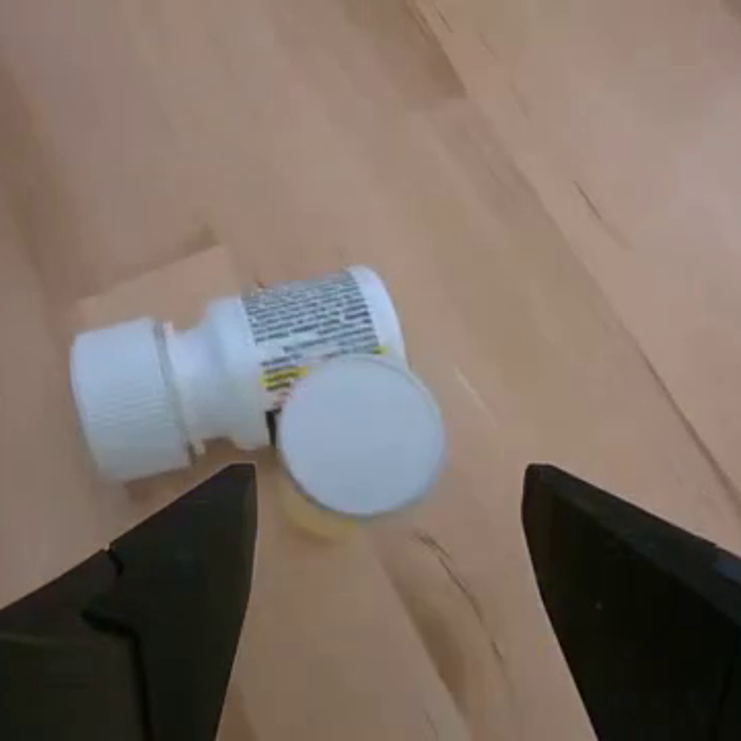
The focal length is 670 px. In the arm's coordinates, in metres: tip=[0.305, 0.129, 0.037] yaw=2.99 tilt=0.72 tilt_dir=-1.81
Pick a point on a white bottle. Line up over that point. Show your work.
White bottle: at (229, 369)
Going straight down, the gripper lands at: (398, 486)
Offset right in the image ≈ -0.031 m
Offset up in the image ≈ 0.028 m
Image right, in the arm's axes = (cos(yaw), sin(yaw)) = (cos(2.99), sin(2.99)) = (-0.989, 0.151)
Image up, in the arm's axes = (-sin(yaw), cos(yaw)) = (-0.151, -0.989)
Move = offset right · image right + offset up · image up = -0.031 · (-0.989, 0.151) + 0.028 · (-0.151, -0.989) = (0.026, -0.032) m
Target = tip + move = (0.305, 0.129) + (0.026, -0.032) = (0.331, 0.097) m
Distance to move = √(0.026² + (-0.032)²) = 0.041 m
Lined up before the move (within 0.02 m)? 0.041 ≥ 0.02, so no
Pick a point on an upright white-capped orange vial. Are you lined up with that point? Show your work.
Upright white-capped orange vial: at (357, 437)
Going straight down, the gripper lands at: (398, 486)
Offset right in the image ≈ -0.008 m
Offset up in the image ≈ 0.006 m
Image right, in the arm's axes = (cos(yaw), sin(yaw)) = (cos(2.99), sin(2.99)) = (-0.989, 0.151)
Image up, in the arm's axes = (-sin(yaw), cos(yaw)) = (-0.151, -0.989)
Move = offset right · image right + offset up · image up = -0.008 · (-0.989, 0.151) + 0.006 · (-0.151, -0.989) = (0.007, -0.007) m
Target = tip + move = (0.305, 0.129) + (0.007, -0.007) = (0.312, 0.122) m
Distance to move = √(0.007² + (-0.007)²) = 0.010 m
Lined up (within 0.02 m)? 0.010 < 0.02, so yes
